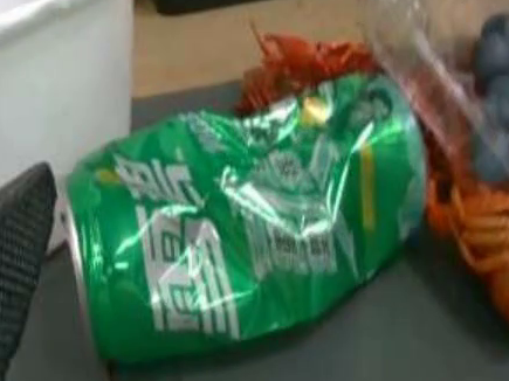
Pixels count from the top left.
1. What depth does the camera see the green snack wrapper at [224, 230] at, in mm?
The green snack wrapper at [224, 230] sits about 198 mm away.
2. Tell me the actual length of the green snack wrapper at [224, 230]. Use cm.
Roughly 13.2 cm at its longest.
